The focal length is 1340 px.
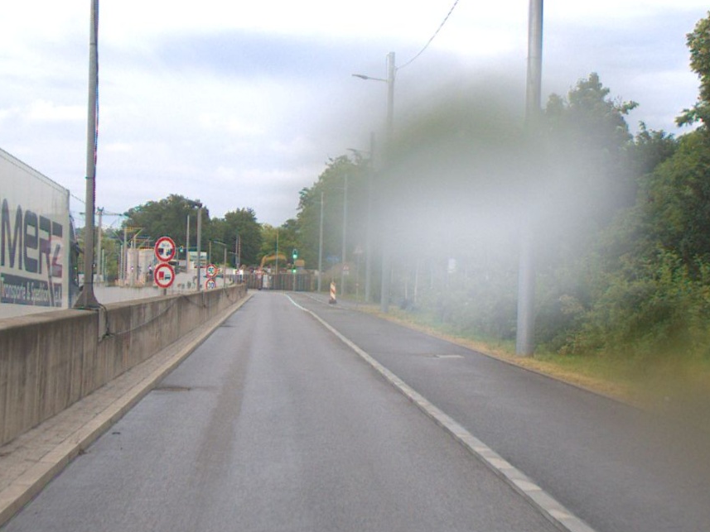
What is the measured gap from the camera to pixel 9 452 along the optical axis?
10.2 m

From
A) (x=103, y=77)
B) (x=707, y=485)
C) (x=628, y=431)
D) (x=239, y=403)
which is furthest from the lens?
(x=103, y=77)

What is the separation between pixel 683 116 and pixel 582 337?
36.5ft

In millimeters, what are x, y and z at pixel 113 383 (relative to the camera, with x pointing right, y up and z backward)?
(-3051, -1417, -16806)

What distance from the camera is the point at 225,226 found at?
32.2 meters

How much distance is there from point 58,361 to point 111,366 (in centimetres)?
429

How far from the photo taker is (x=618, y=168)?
37.4 metres

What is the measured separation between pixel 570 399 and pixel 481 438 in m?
4.24

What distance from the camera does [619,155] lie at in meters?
37.7

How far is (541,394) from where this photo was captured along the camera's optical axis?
54.6ft

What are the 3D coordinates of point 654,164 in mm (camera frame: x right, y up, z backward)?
(8385, 2720, -37642)

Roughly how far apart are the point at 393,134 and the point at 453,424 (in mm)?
45826

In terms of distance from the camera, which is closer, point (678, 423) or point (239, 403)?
point (678, 423)

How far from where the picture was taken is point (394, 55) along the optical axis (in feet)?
193

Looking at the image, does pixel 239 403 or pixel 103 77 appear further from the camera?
pixel 103 77

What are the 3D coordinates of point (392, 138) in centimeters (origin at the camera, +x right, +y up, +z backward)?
(162, 533, -5896)

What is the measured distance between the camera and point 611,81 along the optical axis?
4708 centimetres

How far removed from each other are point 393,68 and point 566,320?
31.8m

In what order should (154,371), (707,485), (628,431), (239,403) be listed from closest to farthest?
1. (707,485)
2. (628,431)
3. (239,403)
4. (154,371)

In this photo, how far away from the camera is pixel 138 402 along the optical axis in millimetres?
15459

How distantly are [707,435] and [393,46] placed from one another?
47.6m

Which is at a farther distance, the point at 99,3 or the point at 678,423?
the point at 99,3

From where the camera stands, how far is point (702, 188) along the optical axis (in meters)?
30.0
